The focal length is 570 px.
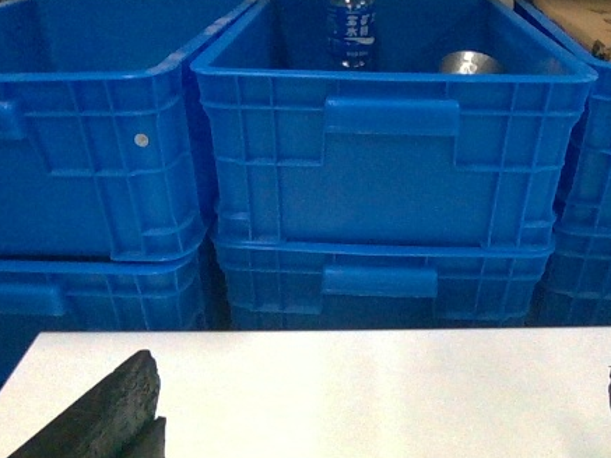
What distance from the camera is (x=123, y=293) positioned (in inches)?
19.35

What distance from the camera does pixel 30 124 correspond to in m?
0.42

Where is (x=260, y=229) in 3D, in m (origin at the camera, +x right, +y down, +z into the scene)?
(-0.039, 0.001, 0.503)

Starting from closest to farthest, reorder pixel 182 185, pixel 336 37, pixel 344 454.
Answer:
pixel 344 454, pixel 182 185, pixel 336 37

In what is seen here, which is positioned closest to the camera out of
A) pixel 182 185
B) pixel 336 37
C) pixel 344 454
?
pixel 344 454

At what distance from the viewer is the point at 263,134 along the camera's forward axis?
0.46 m

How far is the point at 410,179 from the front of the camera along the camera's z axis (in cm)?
46.3

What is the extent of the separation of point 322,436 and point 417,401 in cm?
7.6

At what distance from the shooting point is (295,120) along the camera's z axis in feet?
1.46

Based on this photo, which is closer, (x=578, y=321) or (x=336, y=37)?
(x=578, y=321)

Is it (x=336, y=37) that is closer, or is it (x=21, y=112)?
(x=21, y=112)

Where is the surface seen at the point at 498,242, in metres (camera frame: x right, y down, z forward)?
(0.170, 0.012, 0.489)

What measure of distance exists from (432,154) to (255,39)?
0.29 meters

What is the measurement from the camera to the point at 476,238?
0.49 m

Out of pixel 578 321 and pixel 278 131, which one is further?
pixel 578 321

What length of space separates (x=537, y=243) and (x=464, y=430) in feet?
0.62

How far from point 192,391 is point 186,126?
0.21 meters

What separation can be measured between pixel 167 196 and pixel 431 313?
0.26 meters

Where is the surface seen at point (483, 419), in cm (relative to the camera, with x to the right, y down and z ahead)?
(12.7, 13.7, 39.7)

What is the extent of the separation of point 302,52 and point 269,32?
89mm

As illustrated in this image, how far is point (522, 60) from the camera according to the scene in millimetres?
571

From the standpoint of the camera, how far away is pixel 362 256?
0.49 meters

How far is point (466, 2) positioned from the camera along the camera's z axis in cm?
76.6
